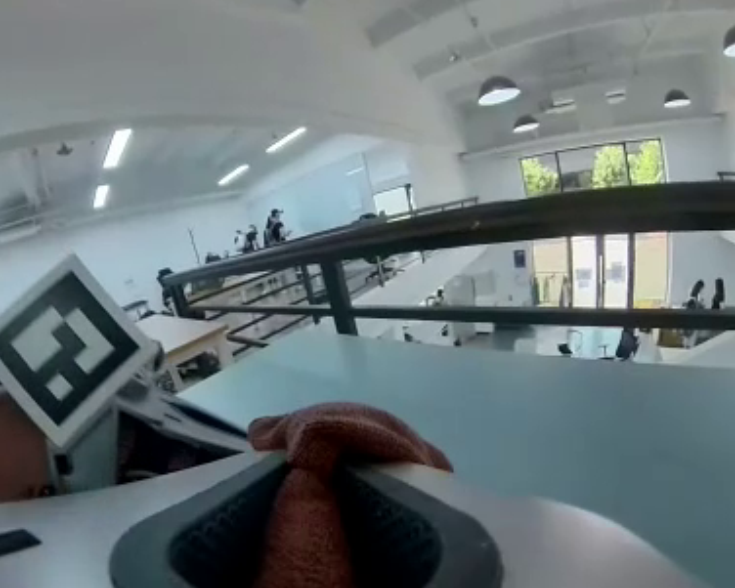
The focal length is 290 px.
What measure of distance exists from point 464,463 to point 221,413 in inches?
17.12

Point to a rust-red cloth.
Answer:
(302, 581)

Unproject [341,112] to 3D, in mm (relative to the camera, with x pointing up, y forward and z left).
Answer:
(2140, 3180, 247)

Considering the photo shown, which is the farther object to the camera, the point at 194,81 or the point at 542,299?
the point at 542,299

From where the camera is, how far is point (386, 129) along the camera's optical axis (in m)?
3.984

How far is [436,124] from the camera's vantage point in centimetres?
532.1

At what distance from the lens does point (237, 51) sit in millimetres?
2065

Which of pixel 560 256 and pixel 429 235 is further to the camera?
pixel 560 256

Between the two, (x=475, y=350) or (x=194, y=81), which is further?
(x=194, y=81)

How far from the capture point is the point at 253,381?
0.604 meters

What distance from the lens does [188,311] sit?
1704 millimetres

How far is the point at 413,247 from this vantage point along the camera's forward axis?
687mm

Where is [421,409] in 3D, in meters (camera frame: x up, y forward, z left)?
(-0.178, 0.444, -0.087)

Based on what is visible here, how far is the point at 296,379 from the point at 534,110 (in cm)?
702.6

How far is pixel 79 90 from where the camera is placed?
43.92 inches

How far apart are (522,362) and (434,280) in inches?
162.10

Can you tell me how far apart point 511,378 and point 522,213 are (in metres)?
0.300

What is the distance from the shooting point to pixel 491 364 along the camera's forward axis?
525 mm
